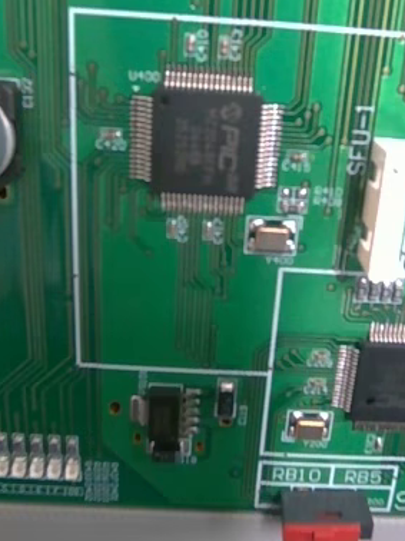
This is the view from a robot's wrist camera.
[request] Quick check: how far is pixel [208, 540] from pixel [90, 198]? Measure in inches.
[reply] 1.8 inches
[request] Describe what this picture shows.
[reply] It is a close-up of a green circuit board with black chips, small electronic components and white printed outlines and labels.
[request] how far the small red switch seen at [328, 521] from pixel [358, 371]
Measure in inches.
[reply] 0.7 inches
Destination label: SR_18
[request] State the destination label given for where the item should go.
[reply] SR_18
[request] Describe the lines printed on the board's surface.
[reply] White printed lines form rectangular outlines around groups of components.
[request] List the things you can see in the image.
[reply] A green circuit board, black square chips, small metal-cased components, a white connector, and a red and black part at the bottom edge.
